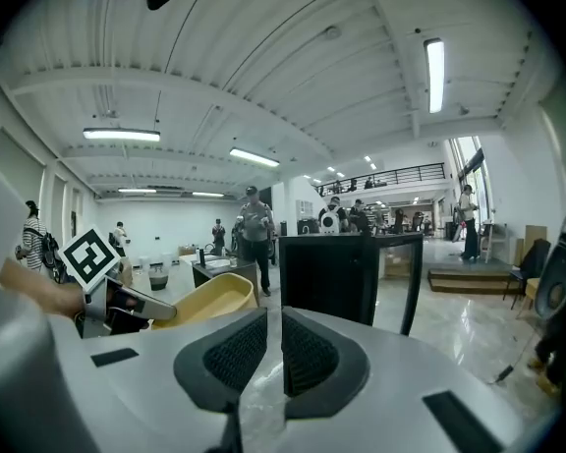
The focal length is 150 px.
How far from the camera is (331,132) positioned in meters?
2.576

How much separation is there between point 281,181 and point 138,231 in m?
5.226

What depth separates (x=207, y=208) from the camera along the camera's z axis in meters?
5.198

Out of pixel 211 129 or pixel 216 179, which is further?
pixel 216 179

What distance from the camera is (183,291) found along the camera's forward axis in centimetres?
246.3

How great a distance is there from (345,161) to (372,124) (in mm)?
1128

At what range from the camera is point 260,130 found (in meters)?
2.382

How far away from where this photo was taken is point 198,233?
5.021 m

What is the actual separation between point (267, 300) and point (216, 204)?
4.451 meters

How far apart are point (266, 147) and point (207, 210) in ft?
11.476

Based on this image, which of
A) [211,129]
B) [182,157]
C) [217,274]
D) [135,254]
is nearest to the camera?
[217,274]

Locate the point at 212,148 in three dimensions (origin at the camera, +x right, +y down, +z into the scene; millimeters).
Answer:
(-1451, -1656, 2751)

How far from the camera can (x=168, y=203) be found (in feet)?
14.519

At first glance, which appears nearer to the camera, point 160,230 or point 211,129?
point 211,129

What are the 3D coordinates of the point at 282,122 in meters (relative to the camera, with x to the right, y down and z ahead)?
(0.012, -1.706, 2.175)

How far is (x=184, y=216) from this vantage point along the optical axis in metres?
4.753

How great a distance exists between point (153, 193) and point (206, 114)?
4018 millimetres

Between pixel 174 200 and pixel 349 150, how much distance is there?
565.4 cm

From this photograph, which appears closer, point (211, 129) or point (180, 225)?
point (211, 129)

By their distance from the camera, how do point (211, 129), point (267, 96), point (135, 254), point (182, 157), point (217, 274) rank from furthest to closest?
point (135, 254)
point (182, 157)
point (211, 129)
point (267, 96)
point (217, 274)

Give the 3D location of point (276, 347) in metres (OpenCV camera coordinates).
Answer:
(-0.043, 1.107, 1.123)

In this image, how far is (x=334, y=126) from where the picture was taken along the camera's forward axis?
239.7 cm

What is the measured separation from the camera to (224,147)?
278.9 centimetres
